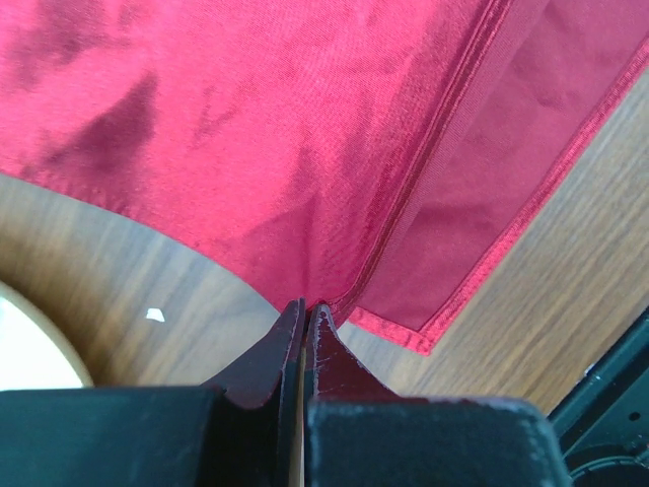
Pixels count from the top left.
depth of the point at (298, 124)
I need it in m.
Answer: 0.172 meters
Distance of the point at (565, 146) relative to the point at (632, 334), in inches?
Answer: 4.4 inches
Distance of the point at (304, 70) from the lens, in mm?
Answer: 165 millimeters
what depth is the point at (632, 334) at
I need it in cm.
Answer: 20.8 centimeters
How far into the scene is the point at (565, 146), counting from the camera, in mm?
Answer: 178 millimeters
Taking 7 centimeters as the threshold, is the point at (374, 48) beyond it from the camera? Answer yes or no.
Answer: yes
